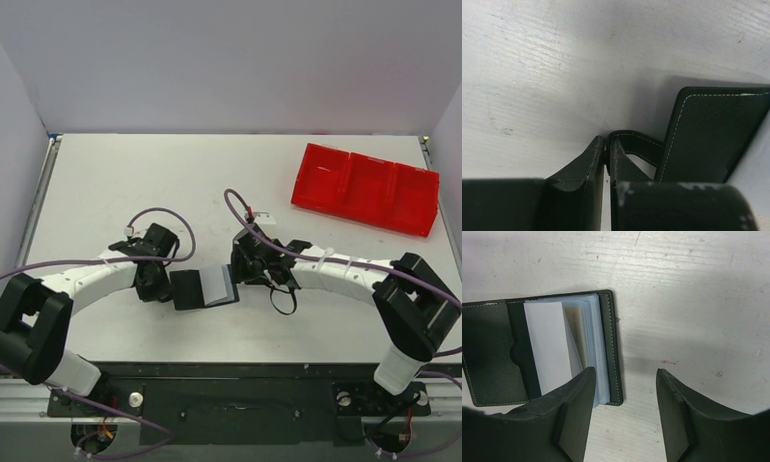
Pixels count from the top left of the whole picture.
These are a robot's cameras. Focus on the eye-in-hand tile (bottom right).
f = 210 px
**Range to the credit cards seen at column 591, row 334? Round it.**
about 17 cm

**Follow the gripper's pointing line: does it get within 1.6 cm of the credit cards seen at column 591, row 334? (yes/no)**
no

